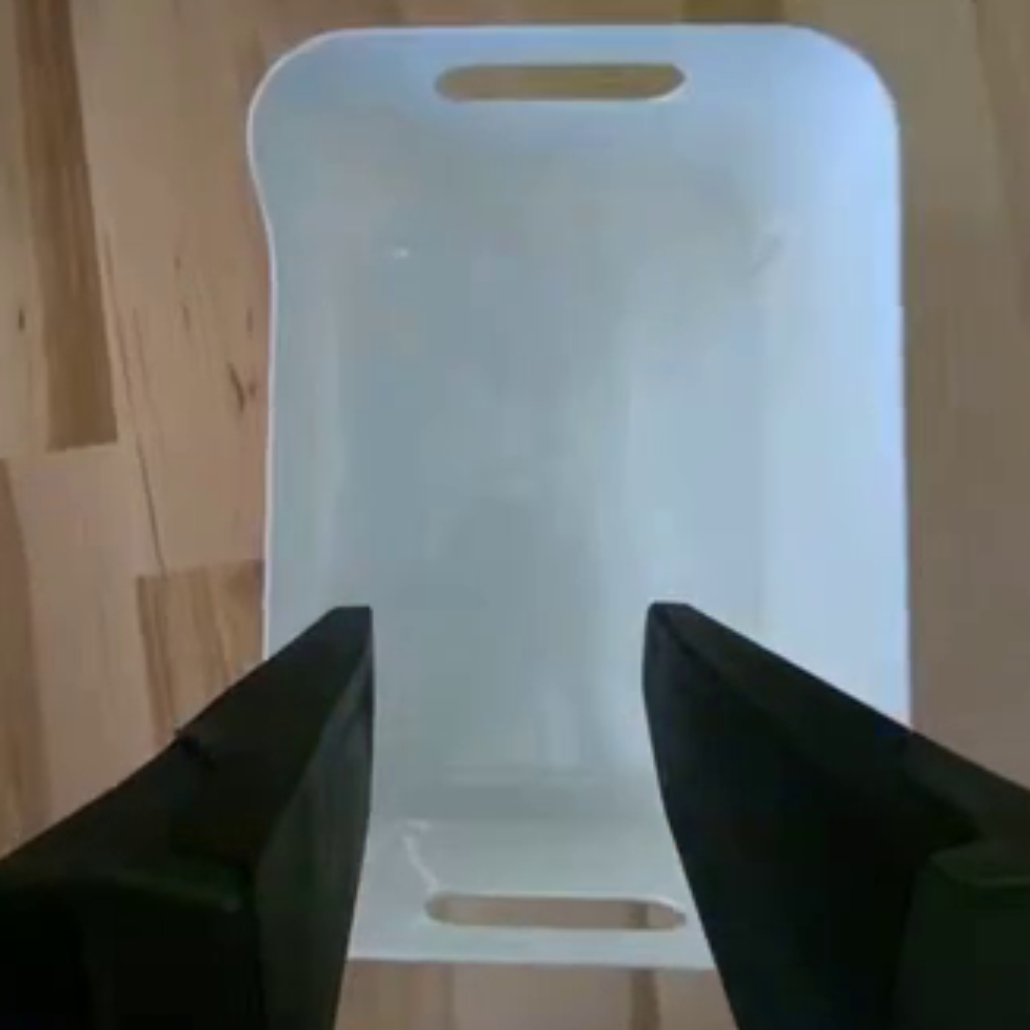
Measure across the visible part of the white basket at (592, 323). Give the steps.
Real span ≈ 23.3 cm
Edges: (572, 29), (589, 961)
Apparent span = sqrt((589 - 572)^2 + (961 - 29)^2) = 932 px
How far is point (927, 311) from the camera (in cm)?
30.1
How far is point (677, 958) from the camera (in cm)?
28.4
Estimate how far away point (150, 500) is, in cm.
30.7
